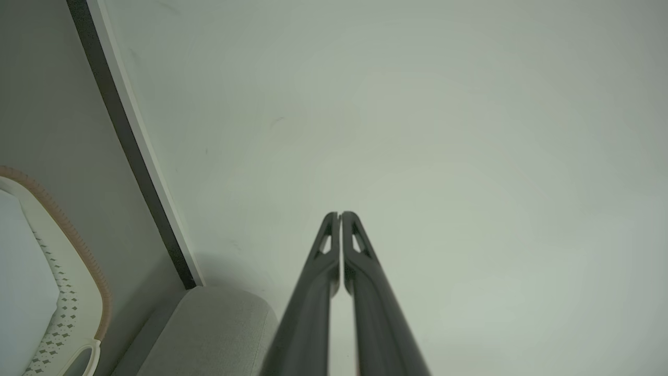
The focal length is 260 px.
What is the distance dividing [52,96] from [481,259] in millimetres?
1069

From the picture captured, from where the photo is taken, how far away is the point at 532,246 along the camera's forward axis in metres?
0.724

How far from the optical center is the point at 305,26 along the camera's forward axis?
466mm

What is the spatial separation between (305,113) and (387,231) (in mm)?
384

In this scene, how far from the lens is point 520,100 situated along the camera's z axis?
0.525 metres

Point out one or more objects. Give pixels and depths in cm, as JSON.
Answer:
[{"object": "basket", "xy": [68, 292], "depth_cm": 37.2}]

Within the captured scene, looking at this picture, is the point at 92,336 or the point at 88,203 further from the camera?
the point at 88,203

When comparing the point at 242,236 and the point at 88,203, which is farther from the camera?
the point at 242,236

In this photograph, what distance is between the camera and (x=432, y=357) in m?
0.996

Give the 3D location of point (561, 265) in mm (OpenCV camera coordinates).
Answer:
(697, 207, 751)

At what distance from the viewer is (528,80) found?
1.658 ft

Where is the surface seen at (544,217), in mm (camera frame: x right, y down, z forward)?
(571, 54, 671)

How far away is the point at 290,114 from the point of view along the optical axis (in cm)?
54.8

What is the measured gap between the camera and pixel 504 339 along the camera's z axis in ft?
3.154

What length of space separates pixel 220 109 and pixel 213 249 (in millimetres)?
420

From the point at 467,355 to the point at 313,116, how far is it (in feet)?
3.701

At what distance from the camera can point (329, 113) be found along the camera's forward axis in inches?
21.54

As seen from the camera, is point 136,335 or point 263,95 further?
point 136,335
